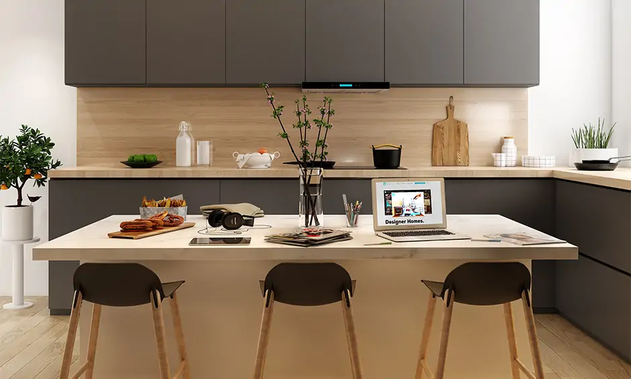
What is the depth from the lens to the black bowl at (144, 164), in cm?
433.2
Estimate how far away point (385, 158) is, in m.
4.363
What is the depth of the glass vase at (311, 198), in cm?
258.4
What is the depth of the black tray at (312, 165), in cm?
444.5
